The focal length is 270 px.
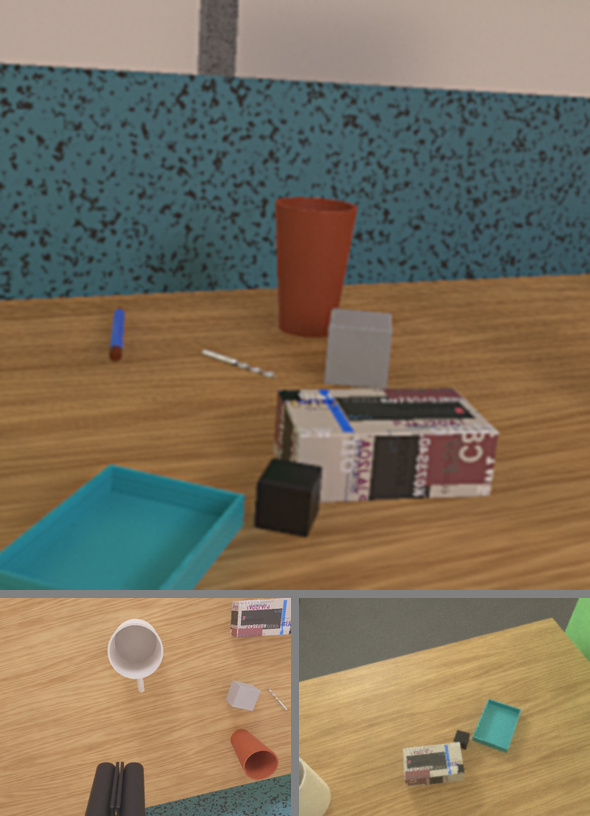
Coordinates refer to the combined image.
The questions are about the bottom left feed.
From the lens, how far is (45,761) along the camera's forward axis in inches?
23.77

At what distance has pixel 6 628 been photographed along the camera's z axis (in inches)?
19.70

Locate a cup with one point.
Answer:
[257, 760]

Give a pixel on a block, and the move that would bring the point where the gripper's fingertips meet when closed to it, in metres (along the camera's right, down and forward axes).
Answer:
[242,695], offset (0.201, -0.058, 0.354)

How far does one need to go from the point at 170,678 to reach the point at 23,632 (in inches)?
11.44

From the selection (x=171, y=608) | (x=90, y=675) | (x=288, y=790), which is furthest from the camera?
(x=288, y=790)

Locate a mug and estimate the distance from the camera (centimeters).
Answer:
(135,650), 51.8 centimeters

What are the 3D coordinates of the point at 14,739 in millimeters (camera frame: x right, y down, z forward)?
(-283, 70, 582)

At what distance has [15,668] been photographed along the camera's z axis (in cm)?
52.7

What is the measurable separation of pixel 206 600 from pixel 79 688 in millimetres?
295

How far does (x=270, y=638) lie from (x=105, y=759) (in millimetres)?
422

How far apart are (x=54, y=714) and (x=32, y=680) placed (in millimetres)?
82

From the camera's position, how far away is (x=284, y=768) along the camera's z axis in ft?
2.063

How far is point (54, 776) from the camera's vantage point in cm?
61.9

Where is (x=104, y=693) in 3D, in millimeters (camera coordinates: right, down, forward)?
(-84, -28, 551)

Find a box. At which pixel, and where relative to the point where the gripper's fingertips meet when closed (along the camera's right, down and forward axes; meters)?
(261, 617), offset (0.216, -0.192, 0.309)

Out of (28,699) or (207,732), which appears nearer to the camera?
(28,699)

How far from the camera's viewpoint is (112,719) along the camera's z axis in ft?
1.878

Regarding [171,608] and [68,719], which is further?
[68,719]

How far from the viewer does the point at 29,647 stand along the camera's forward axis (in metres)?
0.514

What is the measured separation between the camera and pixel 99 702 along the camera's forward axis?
558mm
